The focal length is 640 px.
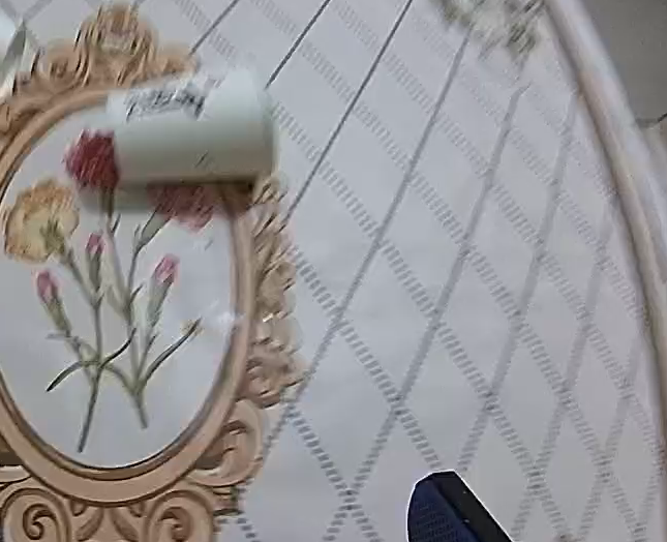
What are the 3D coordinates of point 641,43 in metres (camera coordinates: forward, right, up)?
(2.015, 1.166, 0.788)

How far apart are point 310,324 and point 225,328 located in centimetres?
5.1

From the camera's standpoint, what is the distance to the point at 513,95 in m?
0.520

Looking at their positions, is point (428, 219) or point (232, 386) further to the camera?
point (428, 219)

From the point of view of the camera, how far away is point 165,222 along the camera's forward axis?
0.370 m

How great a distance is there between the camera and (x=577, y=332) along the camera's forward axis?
0.451 m

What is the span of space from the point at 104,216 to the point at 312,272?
0.426ft

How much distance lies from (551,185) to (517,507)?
24.7 centimetres

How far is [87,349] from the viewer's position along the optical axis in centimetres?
32.7

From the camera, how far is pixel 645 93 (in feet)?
6.185

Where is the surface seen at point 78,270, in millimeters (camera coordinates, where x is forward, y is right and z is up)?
(341, -144, 1)

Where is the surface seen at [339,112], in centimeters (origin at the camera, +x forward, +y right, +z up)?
(44.6, 0.8, 11.2)

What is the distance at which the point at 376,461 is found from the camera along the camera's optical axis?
36.1cm

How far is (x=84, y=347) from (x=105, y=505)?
88mm

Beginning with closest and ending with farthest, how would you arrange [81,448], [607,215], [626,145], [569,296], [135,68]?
1. [81,448]
2. [135,68]
3. [569,296]
4. [607,215]
5. [626,145]

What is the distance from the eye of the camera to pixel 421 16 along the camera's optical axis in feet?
1.707

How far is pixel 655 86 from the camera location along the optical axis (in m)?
1.930

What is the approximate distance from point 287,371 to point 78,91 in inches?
8.89

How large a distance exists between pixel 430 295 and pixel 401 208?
0.203ft

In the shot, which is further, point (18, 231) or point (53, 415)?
point (18, 231)

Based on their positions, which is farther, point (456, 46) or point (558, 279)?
point (456, 46)

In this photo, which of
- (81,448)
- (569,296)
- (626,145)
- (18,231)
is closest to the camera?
(81,448)

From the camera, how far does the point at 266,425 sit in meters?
0.347
